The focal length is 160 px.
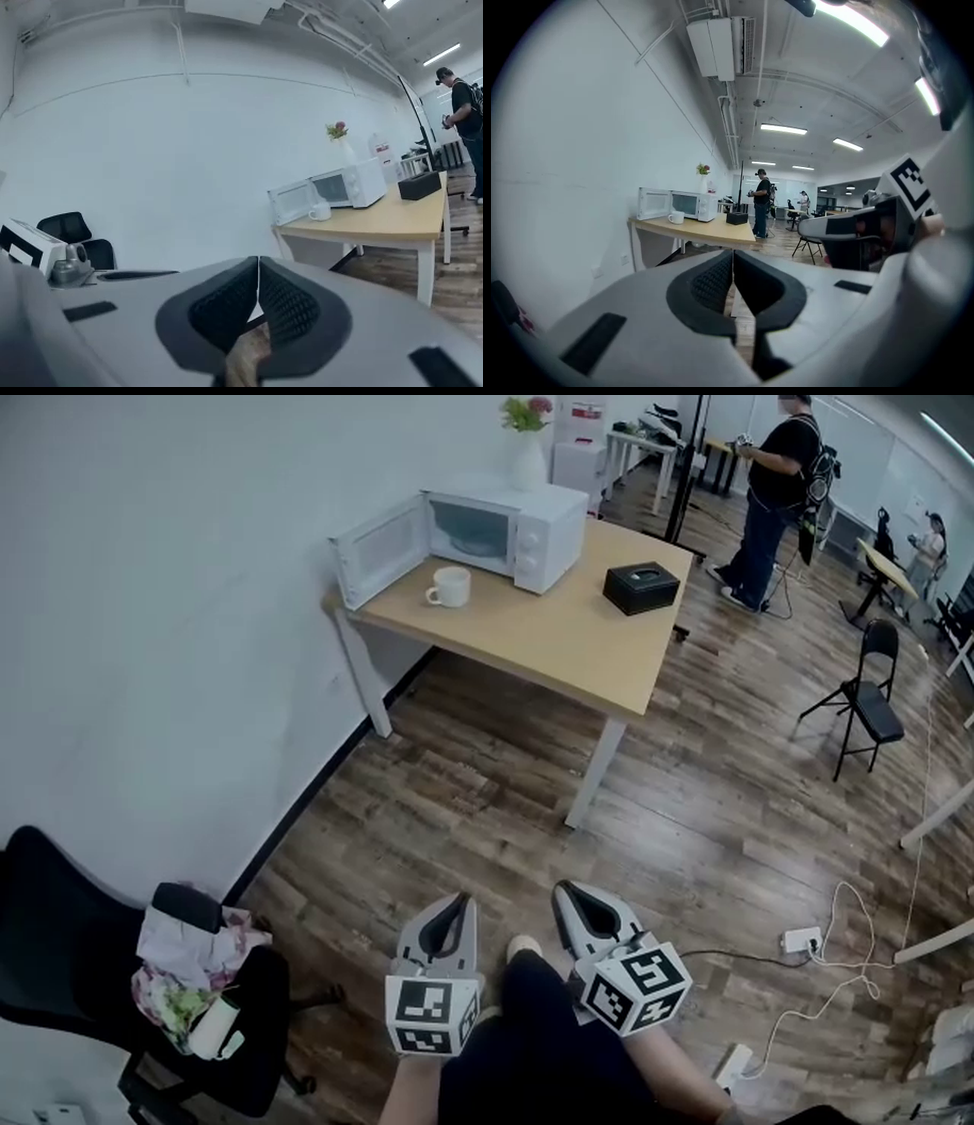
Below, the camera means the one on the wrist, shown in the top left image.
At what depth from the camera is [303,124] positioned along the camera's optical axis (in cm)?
151.8

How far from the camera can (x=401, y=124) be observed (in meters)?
2.798

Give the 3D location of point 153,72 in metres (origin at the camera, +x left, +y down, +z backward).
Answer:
(0.766, -0.972, -1.055)

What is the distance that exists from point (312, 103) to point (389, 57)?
3876mm

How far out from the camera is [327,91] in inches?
70.31

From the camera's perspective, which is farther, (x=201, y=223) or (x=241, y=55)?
(x=241, y=55)

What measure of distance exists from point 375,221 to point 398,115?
4819mm

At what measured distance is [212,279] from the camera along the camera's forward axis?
8.1 cm

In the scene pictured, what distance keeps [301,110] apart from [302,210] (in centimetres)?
115.0

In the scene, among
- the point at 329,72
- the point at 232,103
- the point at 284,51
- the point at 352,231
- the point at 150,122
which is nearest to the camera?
the point at 352,231

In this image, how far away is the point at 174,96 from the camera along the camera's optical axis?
1107 mm

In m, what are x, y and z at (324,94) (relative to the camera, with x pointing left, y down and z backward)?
(-1.105, -1.336, -1.751)

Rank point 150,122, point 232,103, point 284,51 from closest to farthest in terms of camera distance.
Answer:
point 150,122 → point 232,103 → point 284,51

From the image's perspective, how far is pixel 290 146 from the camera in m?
1.412

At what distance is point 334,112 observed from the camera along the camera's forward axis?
1.763 m

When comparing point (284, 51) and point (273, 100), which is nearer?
point (273, 100)

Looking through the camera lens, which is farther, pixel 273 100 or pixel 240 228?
pixel 273 100

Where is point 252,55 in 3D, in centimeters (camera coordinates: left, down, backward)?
(-8.1, -153.3, -141.3)

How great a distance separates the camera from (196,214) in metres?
1.079

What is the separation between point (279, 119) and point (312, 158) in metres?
0.517

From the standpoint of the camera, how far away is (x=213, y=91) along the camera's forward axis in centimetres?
122.0

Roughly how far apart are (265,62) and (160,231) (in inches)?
76.50

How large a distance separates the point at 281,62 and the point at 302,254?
2160 millimetres
